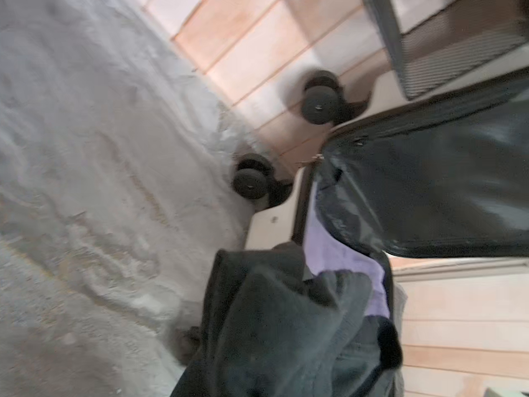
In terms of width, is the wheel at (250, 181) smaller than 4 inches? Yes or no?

yes

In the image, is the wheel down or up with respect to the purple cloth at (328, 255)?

up

